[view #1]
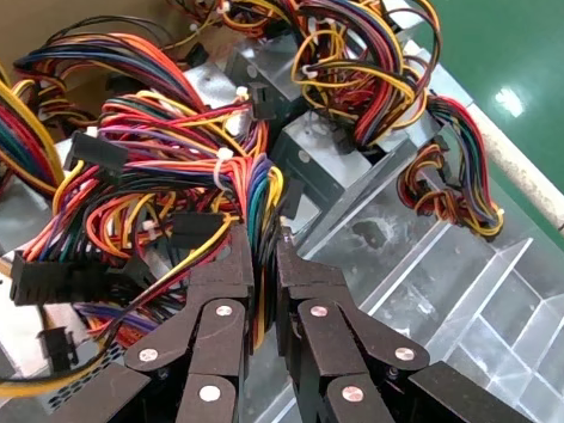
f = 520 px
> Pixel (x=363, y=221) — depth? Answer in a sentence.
The distance from the camera to pixel (x=363, y=221) comes out to 531mm.
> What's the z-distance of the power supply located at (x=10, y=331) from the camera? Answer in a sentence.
The power supply located at (x=10, y=331) sits 226mm from the camera.
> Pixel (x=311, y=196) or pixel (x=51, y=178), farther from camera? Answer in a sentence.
Ranking pixel (x=311, y=196) and pixel (x=51, y=178) by depth, the farther comes out as pixel (x=311, y=196).
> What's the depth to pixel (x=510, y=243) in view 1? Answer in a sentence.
Pixel (x=510, y=243) in view 1 appears at a camera distance of 564mm.
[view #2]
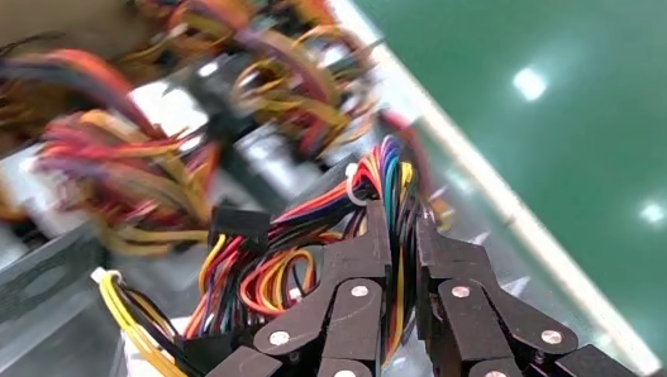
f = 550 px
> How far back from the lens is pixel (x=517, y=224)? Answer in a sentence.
The z-distance from the camera to pixel (x=517, y=224) is 622mm.
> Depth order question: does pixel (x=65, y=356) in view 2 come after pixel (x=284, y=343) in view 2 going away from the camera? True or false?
True
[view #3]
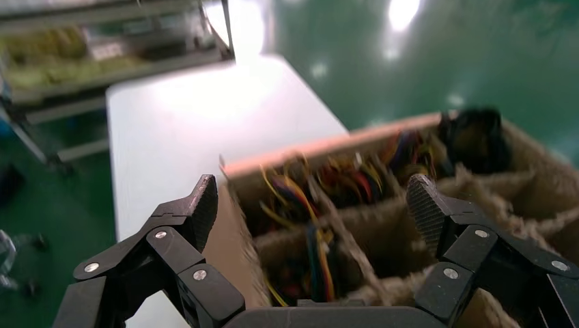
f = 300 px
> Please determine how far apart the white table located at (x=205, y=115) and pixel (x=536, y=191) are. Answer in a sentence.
Pixel (x=536, y=191) lies at a distance from the white table located at (x=205, y=115) of about 706mm.
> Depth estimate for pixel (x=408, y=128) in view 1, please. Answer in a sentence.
Looking through the camera, pixel (x=408, y=128) in view 1 is about 402mm away.
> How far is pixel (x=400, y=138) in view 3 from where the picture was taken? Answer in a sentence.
The distance from the camera to pixel (x=400, y=138) in view 3 is 382mm.
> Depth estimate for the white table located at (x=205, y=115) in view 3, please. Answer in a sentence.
The white table located at (x=205, y=115) in view 3 has a depth from the camera of 794mm.
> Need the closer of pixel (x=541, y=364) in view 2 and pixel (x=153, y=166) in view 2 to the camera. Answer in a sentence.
Of the two, pixel (x=541, y=364) in view 2 and pixel (x=153, y=166) in view 2, the one nearest the camera is pixel (x=541, y=364) in view 2.
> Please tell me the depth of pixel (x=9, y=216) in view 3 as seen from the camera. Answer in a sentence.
In camera coordinates, pixel (x=9, y=216) in view 3 has a depth of 1470mm.
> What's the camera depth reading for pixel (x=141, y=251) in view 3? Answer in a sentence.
From the lens, pixel (x=141, y=251) in view 3 is about 99mm away.
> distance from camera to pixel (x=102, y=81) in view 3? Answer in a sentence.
The camera depth at pixel (x=102, y=81) in view 3 is 1388mm.
